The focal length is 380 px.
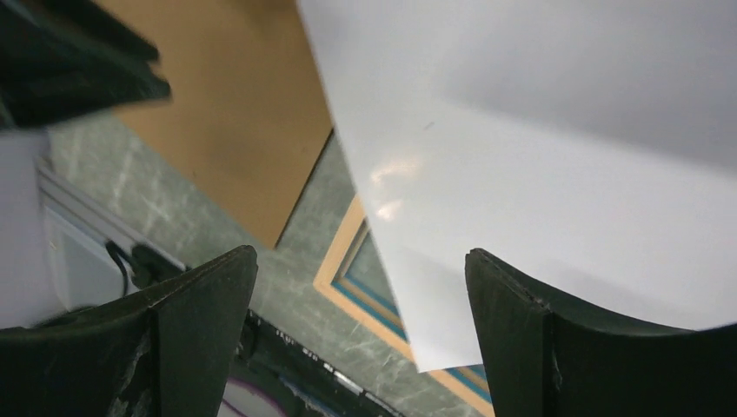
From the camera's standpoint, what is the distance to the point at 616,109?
0.217 metres

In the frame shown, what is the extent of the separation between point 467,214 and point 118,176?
414 mm

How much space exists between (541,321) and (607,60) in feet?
0.638

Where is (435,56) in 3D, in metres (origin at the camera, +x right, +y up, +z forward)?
(0.040, 0.100, 0.250)

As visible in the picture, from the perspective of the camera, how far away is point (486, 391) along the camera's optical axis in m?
0.309

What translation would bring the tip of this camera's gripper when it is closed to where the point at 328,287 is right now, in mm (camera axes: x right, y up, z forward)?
(-36, -52, 185)

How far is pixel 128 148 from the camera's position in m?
0.422

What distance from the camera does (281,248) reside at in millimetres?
372

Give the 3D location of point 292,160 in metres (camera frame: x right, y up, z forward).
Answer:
(-0.071, 0.040, 0.325)

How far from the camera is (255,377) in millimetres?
455

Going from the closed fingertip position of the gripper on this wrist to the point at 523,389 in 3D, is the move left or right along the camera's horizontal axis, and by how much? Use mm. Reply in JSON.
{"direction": "right", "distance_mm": 42}

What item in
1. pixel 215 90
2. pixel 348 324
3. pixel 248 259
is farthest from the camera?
pixel 348 324

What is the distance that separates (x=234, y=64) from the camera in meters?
0.318

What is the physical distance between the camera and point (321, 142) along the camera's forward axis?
0.307 m

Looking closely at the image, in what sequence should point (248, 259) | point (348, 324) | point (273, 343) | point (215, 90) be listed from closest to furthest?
point (248, 259)
point (215, 90)
point (348, 324)
point (273, 343)

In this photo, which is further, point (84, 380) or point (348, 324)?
point (348, 324)

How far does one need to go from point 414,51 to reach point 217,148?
21.0 centimetres

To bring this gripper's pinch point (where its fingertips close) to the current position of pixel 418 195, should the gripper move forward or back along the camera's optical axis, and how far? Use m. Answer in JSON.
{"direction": "forward", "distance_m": 0.140}

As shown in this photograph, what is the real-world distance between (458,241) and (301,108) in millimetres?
164

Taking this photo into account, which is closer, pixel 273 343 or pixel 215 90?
pixel 215 90

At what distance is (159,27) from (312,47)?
0.163m

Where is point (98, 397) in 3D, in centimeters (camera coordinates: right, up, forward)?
(-4.8, -3.3, 6.4)

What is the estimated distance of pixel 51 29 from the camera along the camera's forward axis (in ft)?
0.586

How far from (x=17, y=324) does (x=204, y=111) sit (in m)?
0.561

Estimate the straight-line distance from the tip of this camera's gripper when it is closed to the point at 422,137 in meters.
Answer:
0.146

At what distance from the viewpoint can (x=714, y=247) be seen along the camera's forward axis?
22.0cm

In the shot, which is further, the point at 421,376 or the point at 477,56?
the point at 421,376
